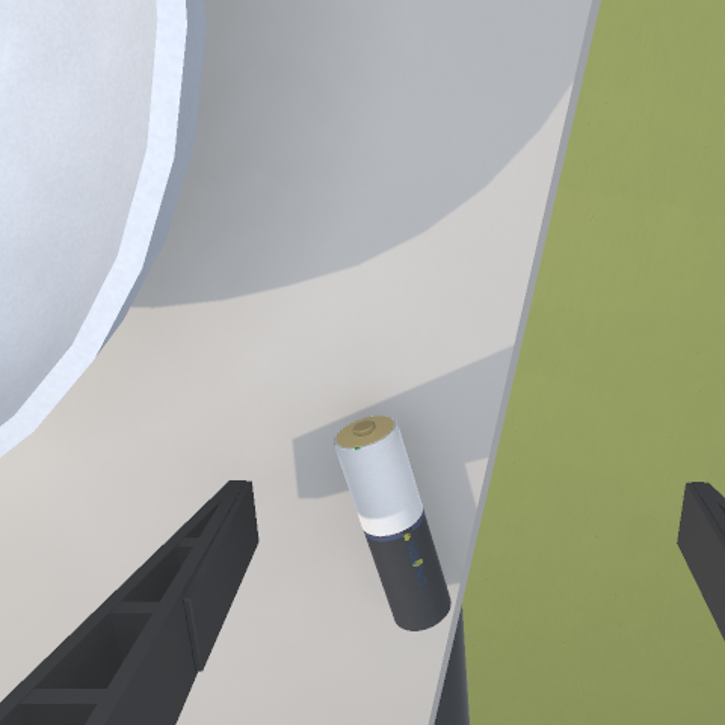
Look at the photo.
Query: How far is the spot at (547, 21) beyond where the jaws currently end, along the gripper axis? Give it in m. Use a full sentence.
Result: Only counting the approach direction, the spot at (547, 21) is forward of the fingertip plane by 0.013 m.
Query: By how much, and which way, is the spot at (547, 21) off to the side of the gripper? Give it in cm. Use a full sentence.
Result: Seen from the wrist camera, the spot at (547, 21) is offset from the fingertips by 1.4 cm right.
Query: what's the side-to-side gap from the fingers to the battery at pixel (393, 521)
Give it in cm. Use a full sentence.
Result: The left/right displacement of the battery at pixel (393, 521) relative to the tool tip is 1.6 cm left.
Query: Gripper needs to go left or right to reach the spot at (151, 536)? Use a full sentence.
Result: To bring the tool in line with the spot at (151, 536), nudge it left.
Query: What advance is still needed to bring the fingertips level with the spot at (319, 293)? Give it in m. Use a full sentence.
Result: The along-axis distance from the fingertips to the spot at (319, 293) works out to 0.012 m.
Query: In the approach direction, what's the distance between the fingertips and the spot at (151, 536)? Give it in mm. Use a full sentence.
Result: In the pointing direction, the distance still to close between the jaws and the spot at (151, 536) is 11 mm.
